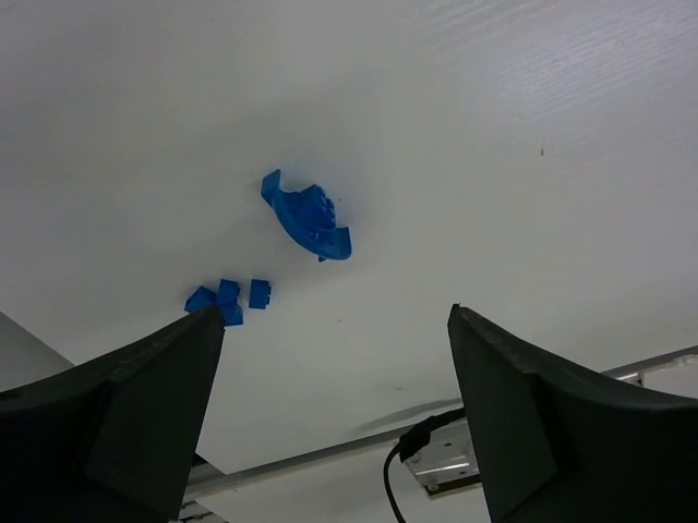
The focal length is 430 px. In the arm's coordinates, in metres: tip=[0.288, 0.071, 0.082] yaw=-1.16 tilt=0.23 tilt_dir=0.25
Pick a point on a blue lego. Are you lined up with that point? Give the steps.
Blue lego: pixel (307, 217)
Where the gripper would land: (332, 224)
Offset right in the image ≈ -0.011 m
Offset up in the image ≈ 0.005 m
Image right, in the arm's axes = (cos(yaw), sin(yaw)) = (cos(-1.16), sin(-1.16)) = (0.399, -0.917)
Image up, in the arm's axes = (-sin(yaw), cos(yaw)) = (0.917, 0.399)
Move = offset right × image right + offset up × image up = -0.011 × (0.399, -0.917) + 0.005 × (0.917, 0.399) = (0.000, 0.012) m
New position = tip + move = (0.288, 0.071) + (0.000, 0.012) = (0.288, 0.083) m
Distance to move = √(0.000² + 0.012²) = 0.012 m
Lined up (within 0.02 m)? 0.012 < 0.02, so yes
